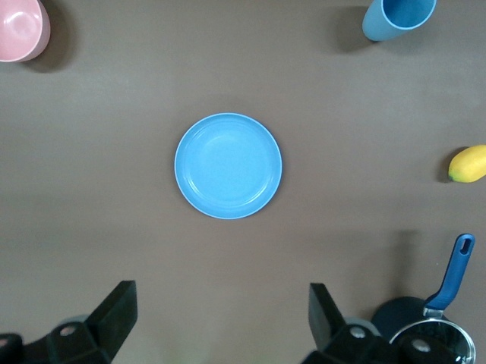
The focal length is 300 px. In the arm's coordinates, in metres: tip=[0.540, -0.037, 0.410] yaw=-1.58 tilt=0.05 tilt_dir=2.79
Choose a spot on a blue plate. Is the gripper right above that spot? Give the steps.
Blue plate: at (228, 165)
Going straight down, the gripper lands at: (240, 180)
Gap right in the picture ≈ -0.023 m
Gap up in the picture ≈ 0.031 m
Picture right, in the arm's axes = (cos(yaw), sin(yaw)) = (cos(-1.58), sin(-1.58)) = (-0.009, -1.000)
Picture up, in the arm's axes = (-sin(yaw), cos(yaw)) = (1.000, -0.009)
Move = gap right × picture right + gap up × picture up = -0.023 × (-0.009, -1.000) + 0.031 × (1.000, -0.009) = (0.031, 0.023) m
Goal = tip + move = (0.540, -0.037) + (0.031, 0.023) = (0.571, -0.014) m
Length of the move = √(0.031² + 0.023²) = 0.039 m
Lined up (within 0.02 m)? 0.039 ≥ 0.02, so no
